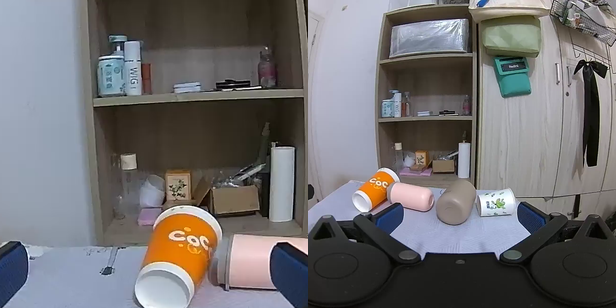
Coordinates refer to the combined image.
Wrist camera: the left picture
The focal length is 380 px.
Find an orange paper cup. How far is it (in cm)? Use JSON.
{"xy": [178, 257], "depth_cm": 38.4}
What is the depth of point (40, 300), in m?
0.410
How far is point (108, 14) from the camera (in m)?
1.015
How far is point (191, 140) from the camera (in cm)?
108.9
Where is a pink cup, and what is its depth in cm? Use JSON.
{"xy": [247, 260], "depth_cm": 40.1}
